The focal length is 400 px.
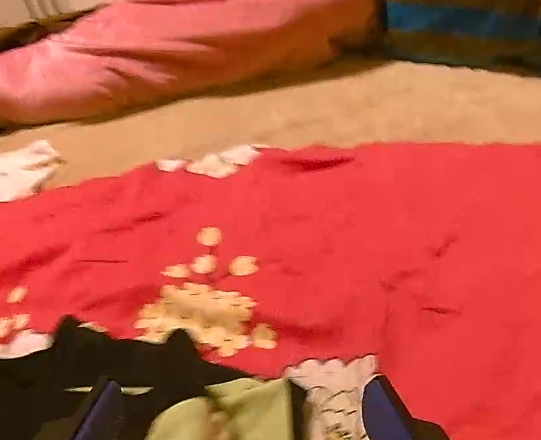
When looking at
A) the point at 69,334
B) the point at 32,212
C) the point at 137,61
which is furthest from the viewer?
the point at 137,61

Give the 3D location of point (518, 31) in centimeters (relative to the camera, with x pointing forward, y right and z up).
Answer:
(55.1, 42.9, 34.4)

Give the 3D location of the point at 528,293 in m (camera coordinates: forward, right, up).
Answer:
(0.229, 0.175, -0.042)

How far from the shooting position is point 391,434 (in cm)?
8.8

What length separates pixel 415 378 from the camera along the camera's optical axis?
0.656 ft

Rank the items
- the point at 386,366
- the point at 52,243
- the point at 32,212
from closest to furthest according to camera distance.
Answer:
the point at 386,366, the point at 52,243, the point at 32,212

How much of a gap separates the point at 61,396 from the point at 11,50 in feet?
2.98

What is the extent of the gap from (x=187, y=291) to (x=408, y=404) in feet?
0.54

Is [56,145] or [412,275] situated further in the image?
[56,145]

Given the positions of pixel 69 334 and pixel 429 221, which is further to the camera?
pixel 429 221

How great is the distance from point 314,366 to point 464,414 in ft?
0.30

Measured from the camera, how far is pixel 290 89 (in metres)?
0.60

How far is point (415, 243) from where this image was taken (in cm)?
27.8

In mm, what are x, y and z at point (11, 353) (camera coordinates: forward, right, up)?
(255, -202, -98)

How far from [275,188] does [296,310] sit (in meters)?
0.13

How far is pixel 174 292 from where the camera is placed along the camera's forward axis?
0.893ft

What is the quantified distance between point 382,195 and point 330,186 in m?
0.04

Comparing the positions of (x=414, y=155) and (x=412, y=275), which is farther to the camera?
(x=414, y=155)

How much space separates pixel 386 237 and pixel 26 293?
0.30 m

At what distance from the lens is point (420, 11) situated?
599mm

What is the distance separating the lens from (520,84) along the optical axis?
1.806 feet

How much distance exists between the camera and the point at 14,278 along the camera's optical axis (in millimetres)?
318

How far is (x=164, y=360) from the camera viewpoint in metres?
0.23
